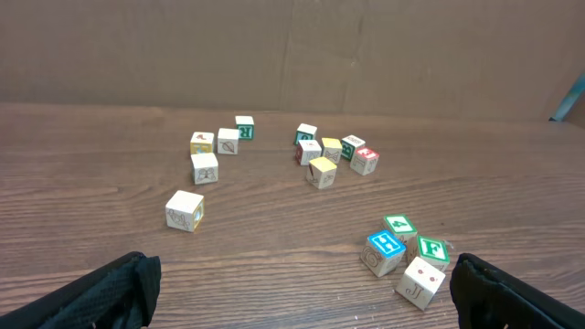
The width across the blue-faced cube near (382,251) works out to 0.040 meters.
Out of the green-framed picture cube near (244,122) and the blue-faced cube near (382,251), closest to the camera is the blue-faced cube.
